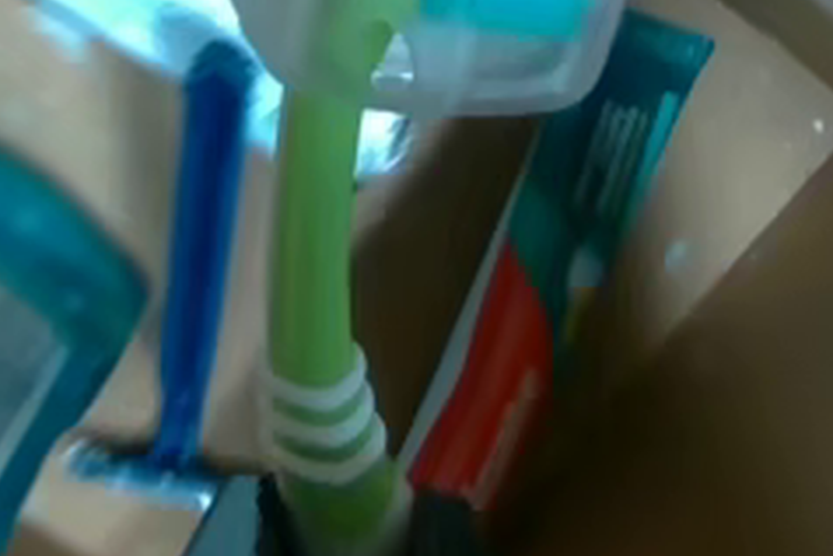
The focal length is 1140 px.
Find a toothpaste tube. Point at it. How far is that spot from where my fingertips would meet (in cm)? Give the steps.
Where the fingertips would meet: pixel (321, 538), depth ≈ 9.5 cm
Toothpaste tube: pixel (589, 169), depth ≈ 22.0 cm
Forward = object depth - fingertip depth = 22.0 - 9.5 = 12.5 cm
Right of the fingertips ≈ 5.1 cm
Down from the fingertips ≈ -2.7 cm
Straight-line distance = √(forward² + right² + down²) = √(12.5² + 5.1² + (-2.7)²) = 13.8 cm
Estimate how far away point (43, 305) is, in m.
0.203
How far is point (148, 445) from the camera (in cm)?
25.0
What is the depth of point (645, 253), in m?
0.236
